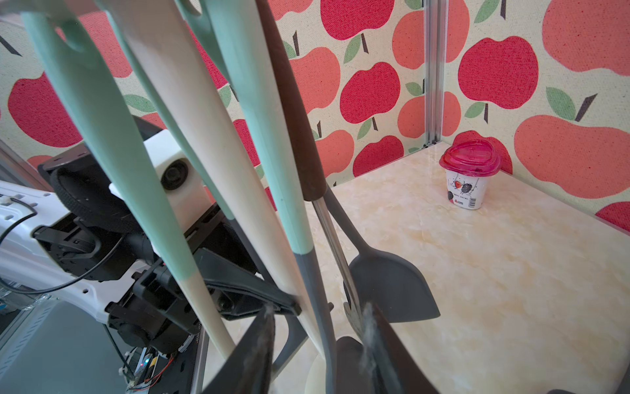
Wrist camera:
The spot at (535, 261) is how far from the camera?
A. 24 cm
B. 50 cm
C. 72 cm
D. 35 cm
D
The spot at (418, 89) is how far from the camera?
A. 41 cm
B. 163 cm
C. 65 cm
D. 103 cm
C
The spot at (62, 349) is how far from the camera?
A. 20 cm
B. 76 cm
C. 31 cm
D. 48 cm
D
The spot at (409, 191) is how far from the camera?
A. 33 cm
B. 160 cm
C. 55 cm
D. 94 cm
C
